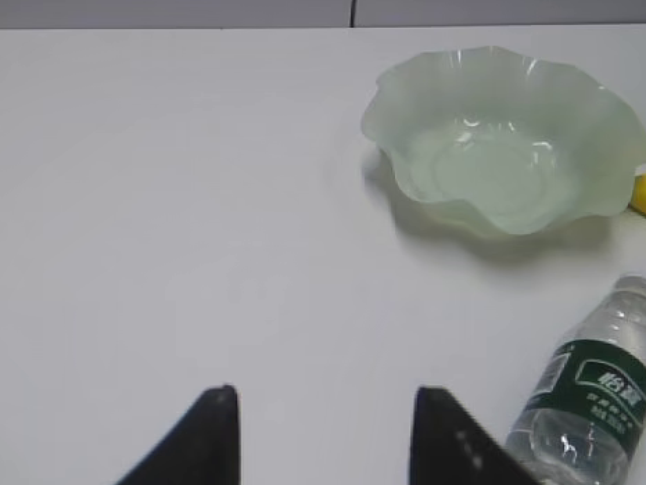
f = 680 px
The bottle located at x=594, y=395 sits 343 millimeters from the camera.
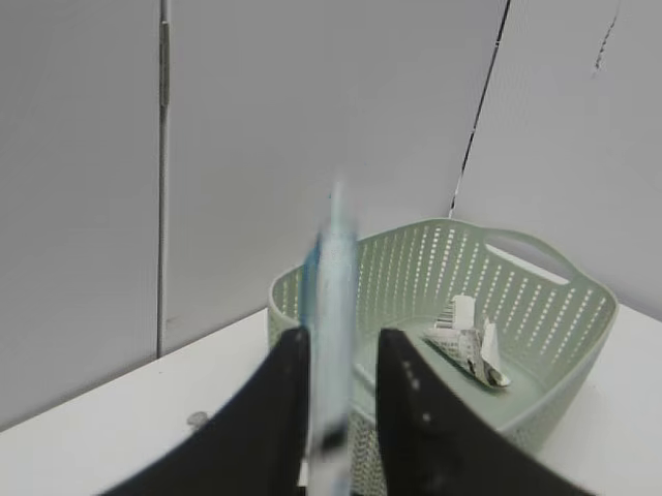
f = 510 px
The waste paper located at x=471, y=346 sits 385 millimeters from the camera.
